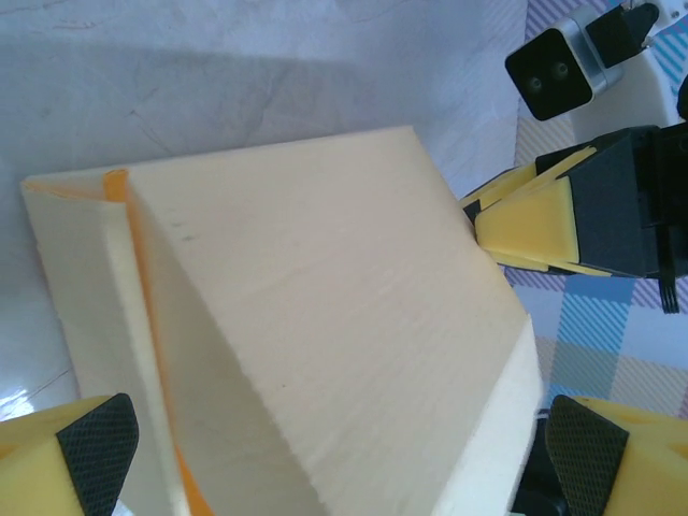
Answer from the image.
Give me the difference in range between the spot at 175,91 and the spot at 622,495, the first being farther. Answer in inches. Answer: 2.7 inches
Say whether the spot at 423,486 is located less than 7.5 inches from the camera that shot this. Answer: yes
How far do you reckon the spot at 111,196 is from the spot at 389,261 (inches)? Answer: 3.1 inches
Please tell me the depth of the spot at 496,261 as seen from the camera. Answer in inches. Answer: 7.8 inches
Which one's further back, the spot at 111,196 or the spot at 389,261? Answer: the spot at 389,261
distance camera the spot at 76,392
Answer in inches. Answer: 5.0 inches
